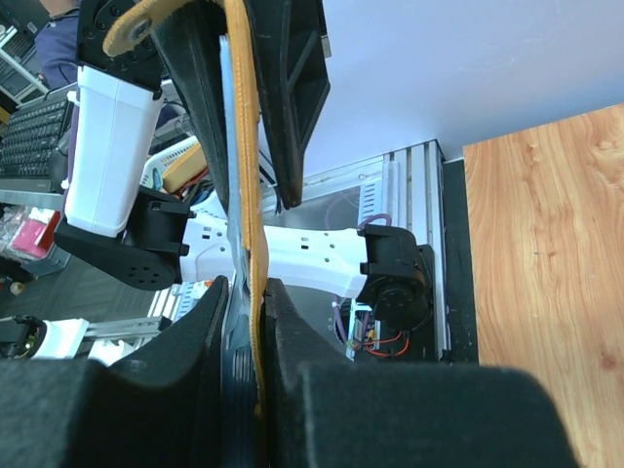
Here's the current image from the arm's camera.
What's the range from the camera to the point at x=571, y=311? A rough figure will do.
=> Approx. 0.47 m.
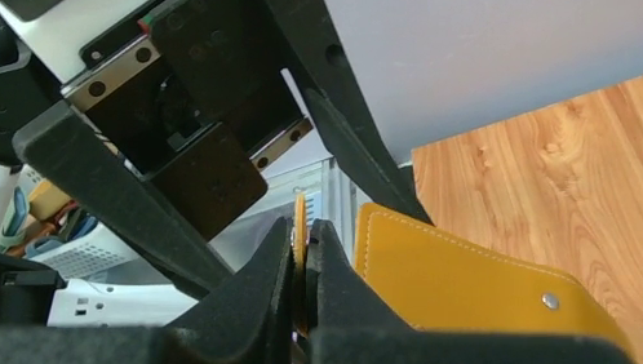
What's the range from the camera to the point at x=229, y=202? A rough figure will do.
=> Approx. 0.24 m.
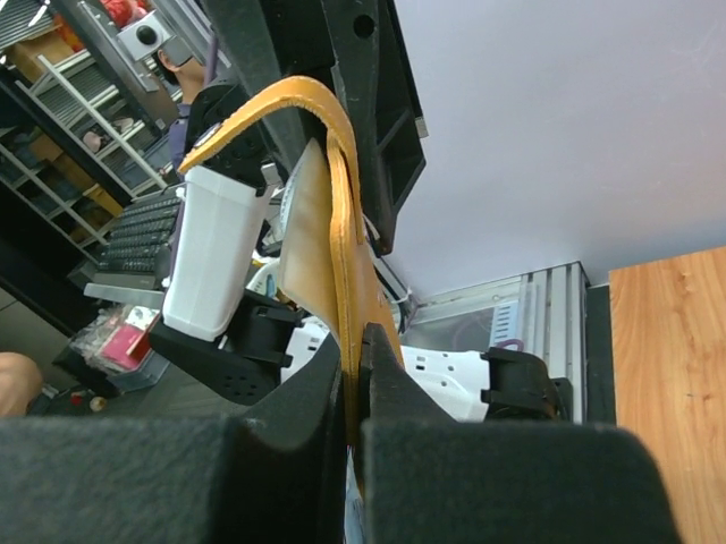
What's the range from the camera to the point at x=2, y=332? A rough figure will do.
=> Approx. 3.75 m.
